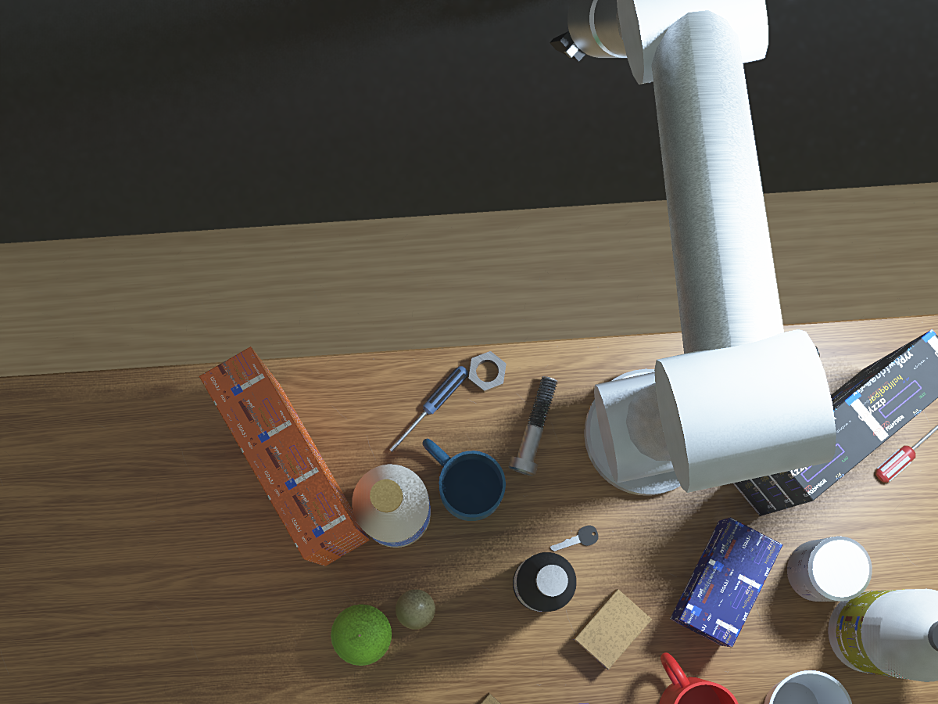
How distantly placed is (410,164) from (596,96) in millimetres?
383

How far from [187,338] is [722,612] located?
1310 millimetres

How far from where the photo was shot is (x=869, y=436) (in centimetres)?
164.9

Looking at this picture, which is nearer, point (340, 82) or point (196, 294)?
point (340, 82)

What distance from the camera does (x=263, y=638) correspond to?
1.90 metres

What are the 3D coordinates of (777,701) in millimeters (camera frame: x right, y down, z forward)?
(332, 376, 1891)

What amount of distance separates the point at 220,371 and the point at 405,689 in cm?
45.3

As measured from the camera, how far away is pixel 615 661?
1866mm

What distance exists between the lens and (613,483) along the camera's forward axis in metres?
1.91

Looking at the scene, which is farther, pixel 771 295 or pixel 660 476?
pixel 660 476

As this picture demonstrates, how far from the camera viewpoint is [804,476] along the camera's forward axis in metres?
1.64

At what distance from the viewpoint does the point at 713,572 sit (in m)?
1.83

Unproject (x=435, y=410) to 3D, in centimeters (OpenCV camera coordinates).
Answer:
(-3.6, 6.4, 192.6)

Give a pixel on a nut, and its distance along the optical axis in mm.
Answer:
(493, 360), 1924 mm

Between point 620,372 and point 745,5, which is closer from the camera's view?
point 745,5

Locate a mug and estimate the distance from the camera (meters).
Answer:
[468, 483], 1.921 meters

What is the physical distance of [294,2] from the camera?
73.12 inches

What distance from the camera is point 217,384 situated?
1648 millimetres

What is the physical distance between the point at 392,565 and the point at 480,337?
101.0 centimetres
